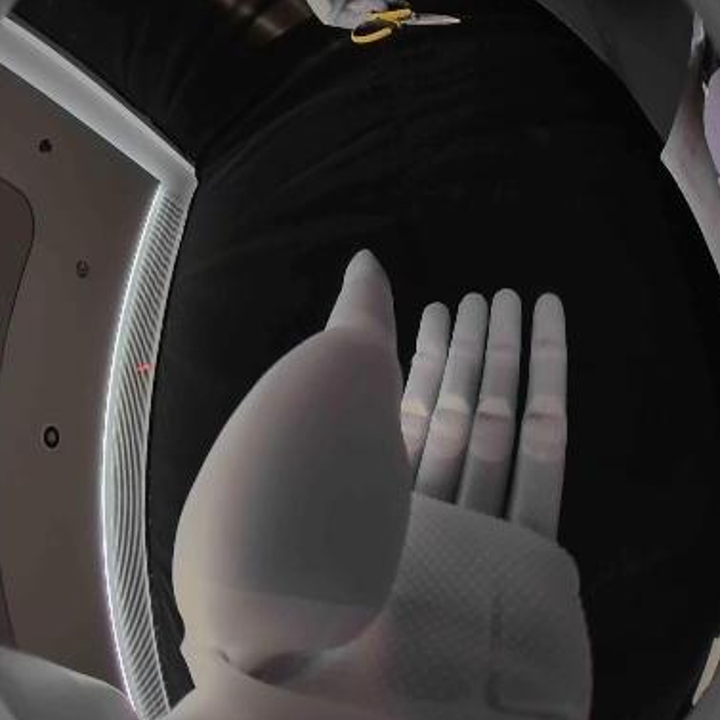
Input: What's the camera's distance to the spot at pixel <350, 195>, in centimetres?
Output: 67.4 cm from the camera.
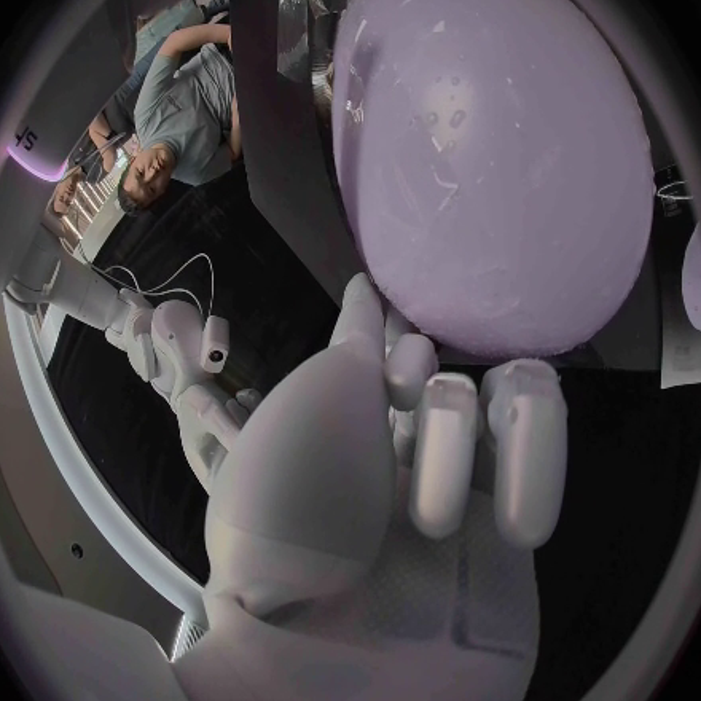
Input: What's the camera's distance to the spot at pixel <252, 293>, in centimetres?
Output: 107.5 cm from the camera.
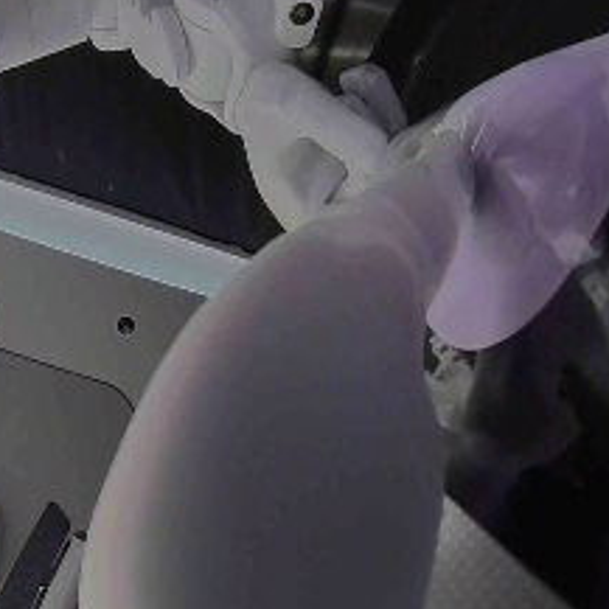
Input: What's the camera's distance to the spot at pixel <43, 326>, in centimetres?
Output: 135.6 cm from the camera.
